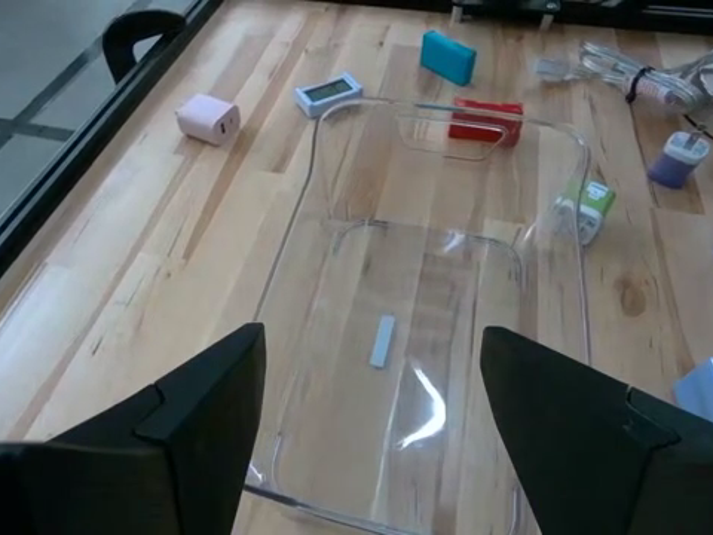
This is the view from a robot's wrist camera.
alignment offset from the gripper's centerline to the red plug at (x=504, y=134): right: 154 mm, up: 22 mm
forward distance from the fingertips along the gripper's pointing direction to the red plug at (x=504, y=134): 381 mm
